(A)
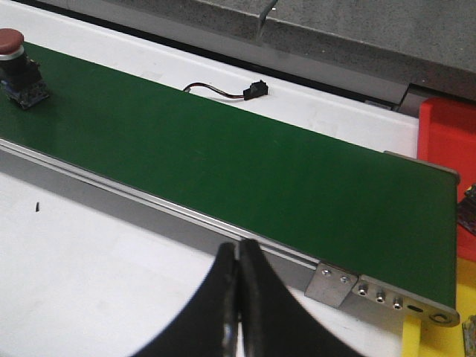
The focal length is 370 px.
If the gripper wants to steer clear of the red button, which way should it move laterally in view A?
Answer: right
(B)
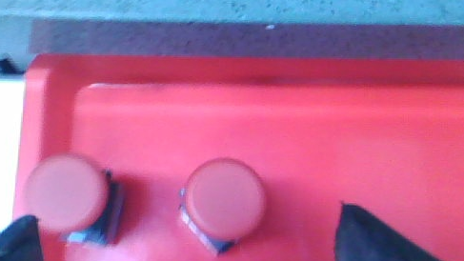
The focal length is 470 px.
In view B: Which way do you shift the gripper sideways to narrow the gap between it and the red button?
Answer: left
